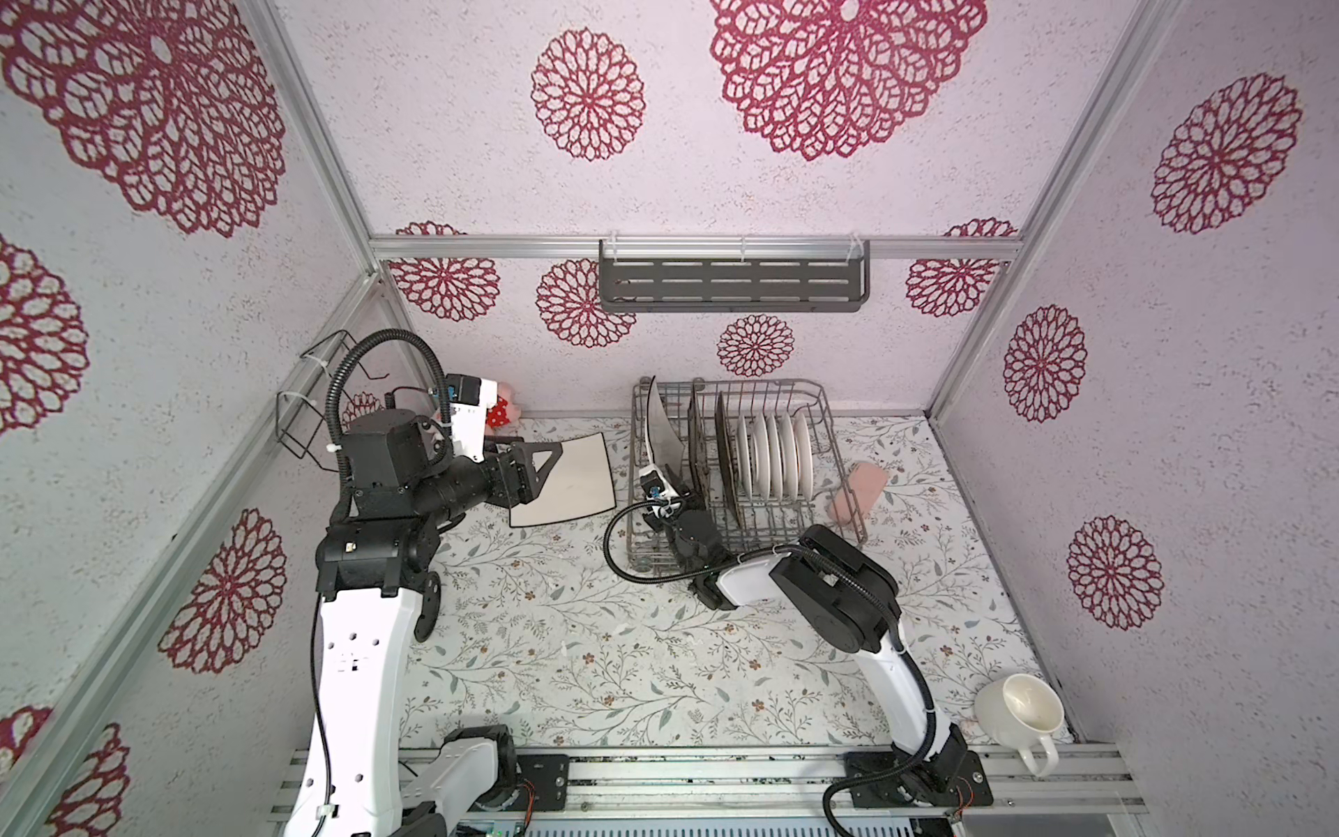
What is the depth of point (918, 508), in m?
1.06
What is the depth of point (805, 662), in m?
0.86
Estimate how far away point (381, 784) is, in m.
0.38
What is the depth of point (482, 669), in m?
0.86
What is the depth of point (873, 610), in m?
0.58
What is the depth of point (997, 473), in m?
1.07
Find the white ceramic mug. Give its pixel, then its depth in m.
(1022, 711), 0.816 m
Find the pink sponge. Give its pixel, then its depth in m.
(866, 480), 1.096 m
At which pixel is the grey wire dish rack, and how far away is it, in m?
(756, 499), 1.077 m
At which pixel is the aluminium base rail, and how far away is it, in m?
(616, 782), 0.765 m
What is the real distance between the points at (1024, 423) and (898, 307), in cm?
33.1
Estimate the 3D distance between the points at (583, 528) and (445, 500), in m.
0.52
